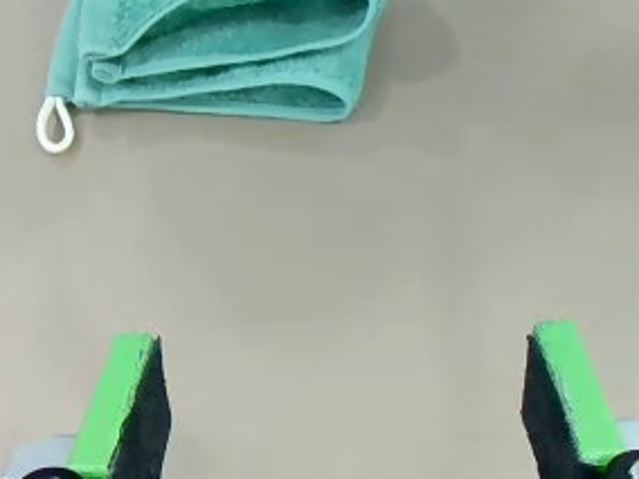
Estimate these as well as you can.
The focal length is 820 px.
Measured from the camera, pixel <304, 284> is 38.8 centimetres away.
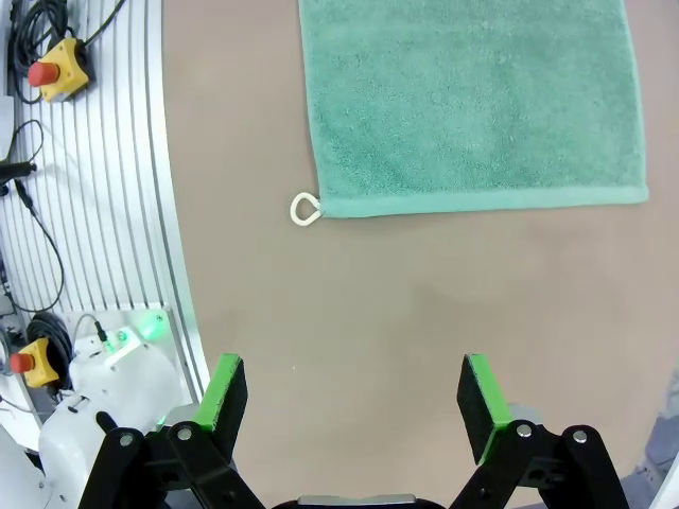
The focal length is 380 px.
Measured from the camera, pixel <417, 205> is 33.8 centimetres away.
